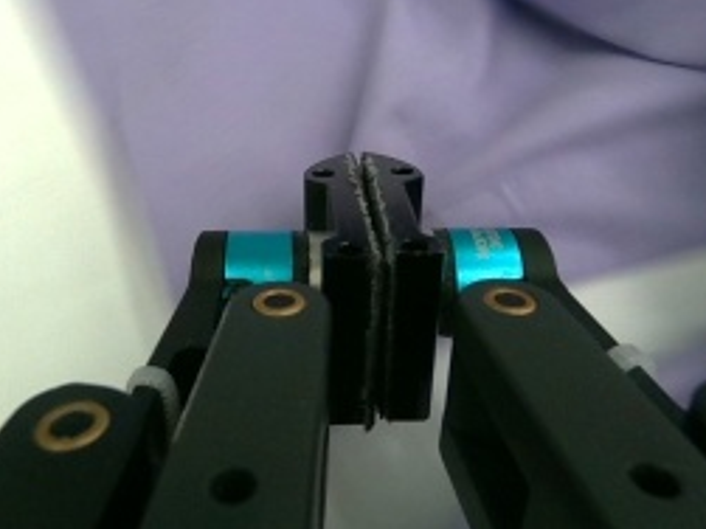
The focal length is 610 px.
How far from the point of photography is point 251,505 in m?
0.048

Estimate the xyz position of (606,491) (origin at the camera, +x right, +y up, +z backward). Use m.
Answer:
(0.020, -0.018, -0.051)

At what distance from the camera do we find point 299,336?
6.9 centimetres

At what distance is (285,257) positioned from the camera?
9.1 centimetres

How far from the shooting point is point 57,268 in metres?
0.161

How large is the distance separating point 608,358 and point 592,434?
1.3 cm

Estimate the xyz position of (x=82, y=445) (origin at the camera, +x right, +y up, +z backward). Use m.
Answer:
(-0.025, -0.017, -0.055)

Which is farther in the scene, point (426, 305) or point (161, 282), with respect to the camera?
point (161, 282)

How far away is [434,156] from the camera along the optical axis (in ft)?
0.557

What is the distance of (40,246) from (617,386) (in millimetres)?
150

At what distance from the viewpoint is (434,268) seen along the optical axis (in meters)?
0.087

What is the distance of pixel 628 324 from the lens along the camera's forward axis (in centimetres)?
17.0

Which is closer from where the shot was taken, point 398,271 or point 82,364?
point 398,271

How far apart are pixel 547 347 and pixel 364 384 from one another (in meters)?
0.034

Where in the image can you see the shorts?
[558,74]

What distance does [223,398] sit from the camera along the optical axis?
0.193ft

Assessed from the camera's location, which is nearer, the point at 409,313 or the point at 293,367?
the point at 293,367

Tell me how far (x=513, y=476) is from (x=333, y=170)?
6.0cm
